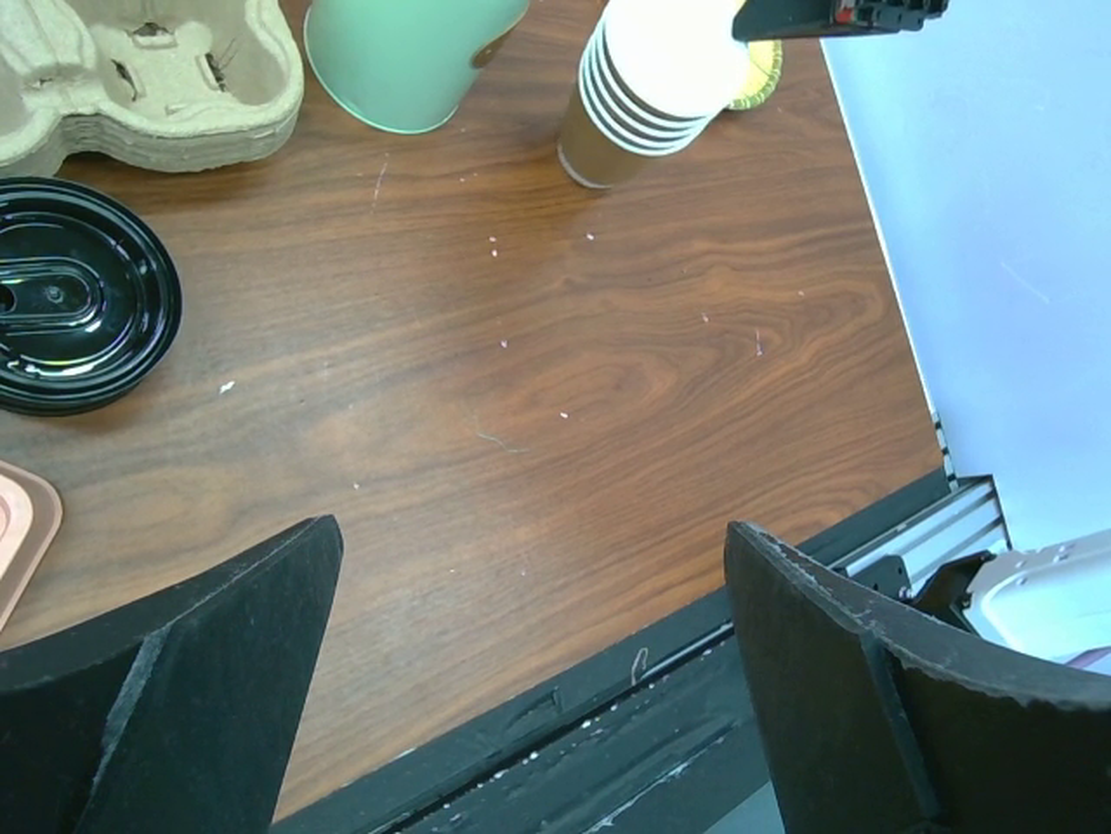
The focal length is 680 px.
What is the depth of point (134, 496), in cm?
33.8
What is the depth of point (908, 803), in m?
0.07
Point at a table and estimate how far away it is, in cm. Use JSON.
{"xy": [539, 695], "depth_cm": 43.5}
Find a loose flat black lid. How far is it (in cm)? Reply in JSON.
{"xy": [78, 296], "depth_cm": 29.0}
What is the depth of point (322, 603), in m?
0.14
